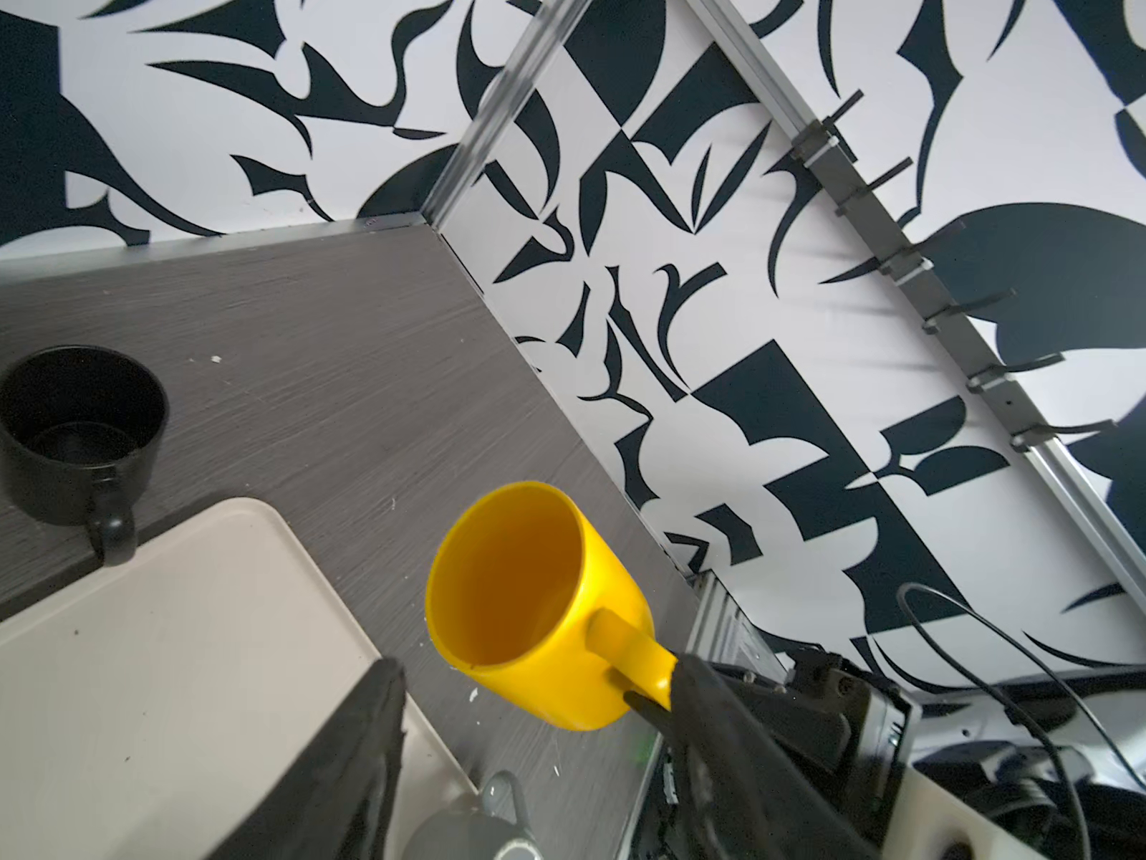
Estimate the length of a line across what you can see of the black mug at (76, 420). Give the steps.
True size ≈ 11.4 cm
Endpoints: (51, 523), (94, 347)
Size in pixels = √((94 - 51)² + (523 - 347)²) = 181 px
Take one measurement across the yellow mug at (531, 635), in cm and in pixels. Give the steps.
True size ≈ 7.3 cm
Endpoints: (474, 680), (622, 566)
Size in pixels = √((622 - 474)² + (680 - 566)²) = 187 px
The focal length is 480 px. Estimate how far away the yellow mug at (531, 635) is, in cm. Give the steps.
Distance from the camera = focal length · true size / size in pixels = 480 · 7.3 / 187 = 18.7 cm
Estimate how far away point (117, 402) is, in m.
0.350
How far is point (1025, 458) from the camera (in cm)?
52.4
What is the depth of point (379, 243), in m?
0.674
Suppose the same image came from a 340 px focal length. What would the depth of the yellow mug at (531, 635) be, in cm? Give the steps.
Distance from the camera = focal length · true size / size in pixels = 340 · 7.3 / 187 = 13.3 cm
